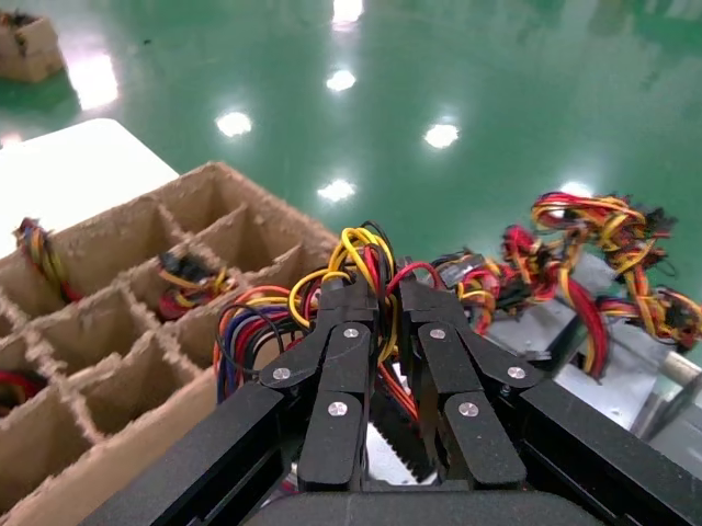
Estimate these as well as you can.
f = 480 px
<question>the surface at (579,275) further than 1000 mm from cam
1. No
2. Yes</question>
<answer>1</answer>
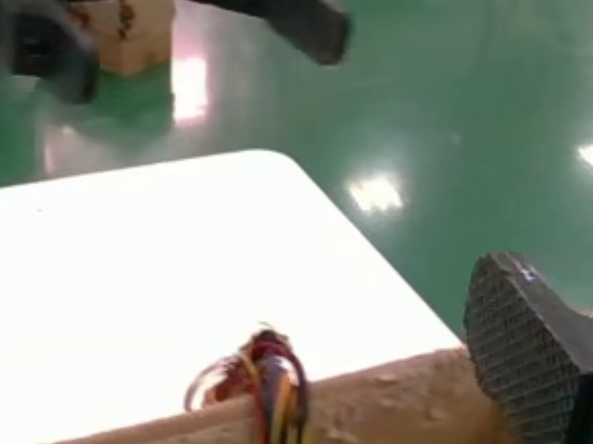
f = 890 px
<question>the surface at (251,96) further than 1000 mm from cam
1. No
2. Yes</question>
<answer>2</answer>
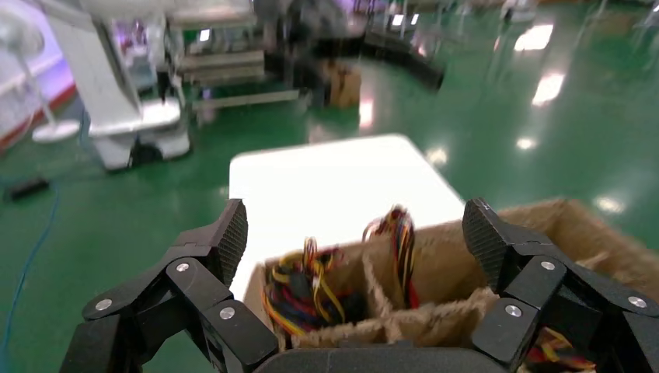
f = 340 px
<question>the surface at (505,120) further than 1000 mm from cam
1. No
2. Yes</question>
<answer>2</answer>
